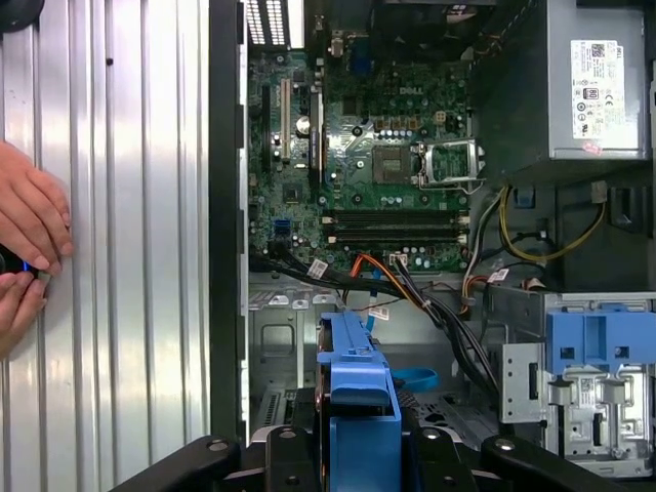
* **farther of point <511, 275> and point <222, 373>:** point <511, 275>
* **nearer to lens (point <451, 36> / point <634, 377>):** point <634, 377>
* **point <280, 408> depth value (centimetres):** 40.6
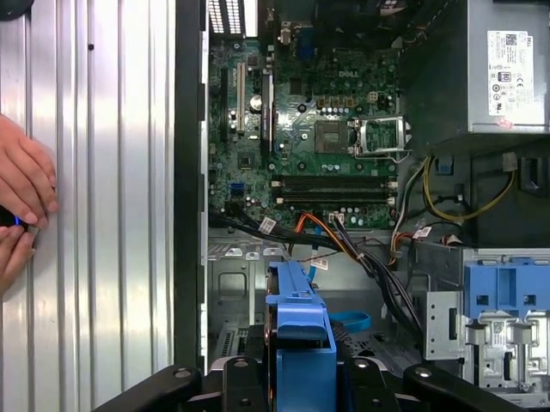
* **farther of point <333, 394> and point <378, 146>:** point <378, 146>
* **nearer to lens (point <355, 115> / point <522, 57>):** point <522, 57>
* **point <339, 57> depth value (centimetres):** 44.6
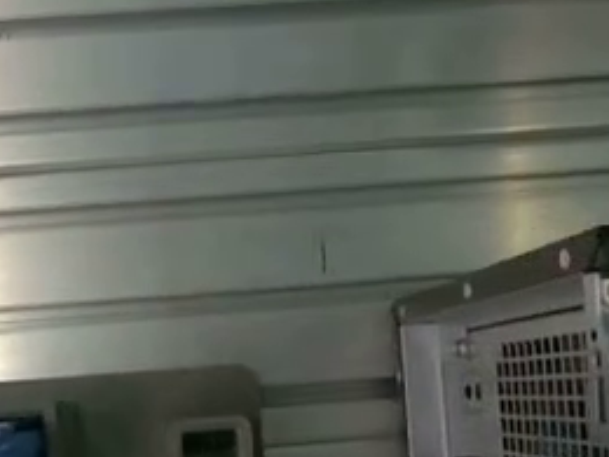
* **farther of point <305, 364> and point <523, 265>:** point <305, 364>
* **nearer to lens (point <446, 179> / point <40, 423>):** point <40, 423>
* **point <598, 378> depth value (centimetres):** 22.6
